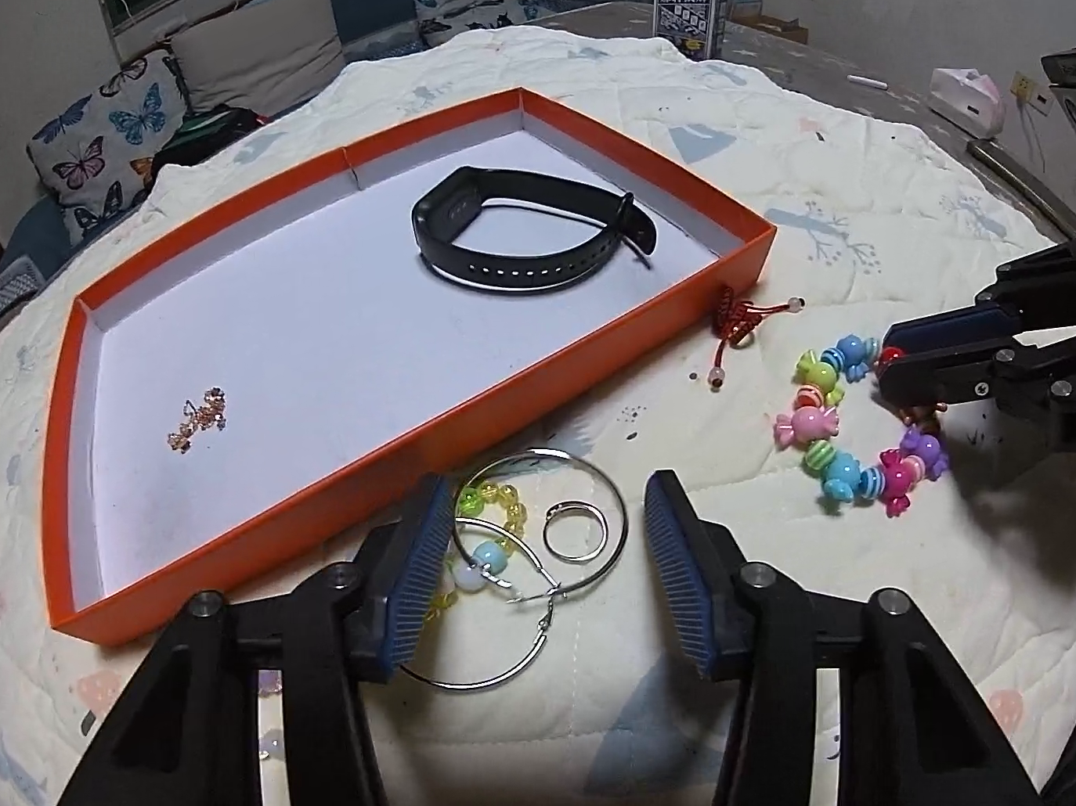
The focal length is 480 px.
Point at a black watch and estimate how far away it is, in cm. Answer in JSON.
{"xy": [449, 208], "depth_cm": 20.2}
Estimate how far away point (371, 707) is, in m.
0.096
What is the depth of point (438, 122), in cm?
25.4
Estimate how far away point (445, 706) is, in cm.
9.7
